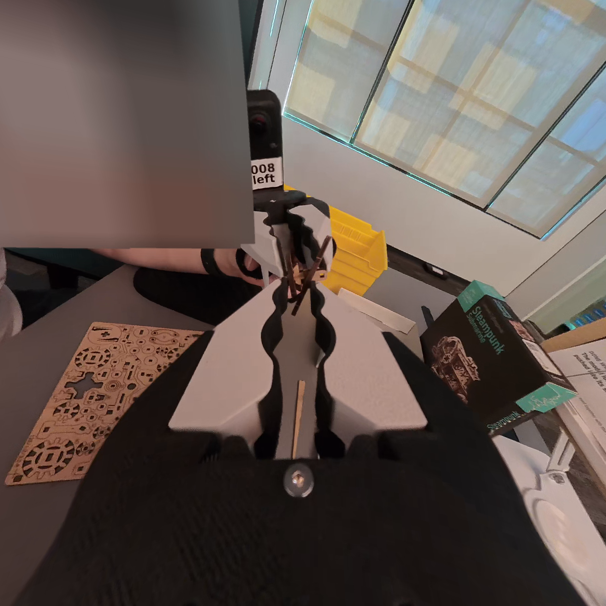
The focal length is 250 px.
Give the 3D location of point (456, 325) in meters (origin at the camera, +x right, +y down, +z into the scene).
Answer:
(0.240, 0.035, 0.397)

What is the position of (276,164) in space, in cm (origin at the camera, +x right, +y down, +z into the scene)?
(-2.6, -13.8, 25.2)

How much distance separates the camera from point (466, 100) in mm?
2187

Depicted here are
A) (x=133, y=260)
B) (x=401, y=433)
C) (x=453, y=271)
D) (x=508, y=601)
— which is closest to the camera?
(x=508, y=601)

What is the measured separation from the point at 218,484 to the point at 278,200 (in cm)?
22.6

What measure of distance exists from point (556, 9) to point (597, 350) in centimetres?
304.1

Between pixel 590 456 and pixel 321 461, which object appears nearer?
pixel 321 461

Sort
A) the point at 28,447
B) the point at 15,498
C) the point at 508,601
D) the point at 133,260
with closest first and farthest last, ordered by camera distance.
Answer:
the point at 508,601 → the point at 15,498 → the point at 28,447 → the point at 133,260

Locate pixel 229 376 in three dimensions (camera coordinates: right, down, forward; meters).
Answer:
(-0.022, 0.022, 0.077)

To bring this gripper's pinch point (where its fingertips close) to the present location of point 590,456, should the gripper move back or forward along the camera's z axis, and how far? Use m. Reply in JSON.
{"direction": "forward", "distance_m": 0.092}

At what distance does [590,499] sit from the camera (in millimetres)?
1255

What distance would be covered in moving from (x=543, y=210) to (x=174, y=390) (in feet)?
11.97

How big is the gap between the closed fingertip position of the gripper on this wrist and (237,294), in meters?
0.28

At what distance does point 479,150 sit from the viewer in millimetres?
2373

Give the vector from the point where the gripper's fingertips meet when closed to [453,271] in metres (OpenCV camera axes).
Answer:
(1.786, -0.359, 2.856)

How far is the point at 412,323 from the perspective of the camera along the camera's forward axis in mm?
507

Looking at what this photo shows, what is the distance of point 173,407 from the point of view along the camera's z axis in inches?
2.69

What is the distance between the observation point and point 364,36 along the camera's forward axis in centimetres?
204.8

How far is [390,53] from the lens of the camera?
207.9 cm

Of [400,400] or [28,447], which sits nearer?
[400,400]

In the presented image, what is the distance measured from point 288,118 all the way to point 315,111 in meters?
0.26

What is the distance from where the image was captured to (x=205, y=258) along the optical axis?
1.079 feet

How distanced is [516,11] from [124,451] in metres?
3.25

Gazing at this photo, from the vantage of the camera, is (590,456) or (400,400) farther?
(590,456)

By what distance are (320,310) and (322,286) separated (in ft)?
0.06

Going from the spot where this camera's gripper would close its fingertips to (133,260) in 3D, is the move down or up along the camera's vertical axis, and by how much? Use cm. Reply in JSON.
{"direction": "up", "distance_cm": 4.9}

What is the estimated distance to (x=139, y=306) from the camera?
346 mm
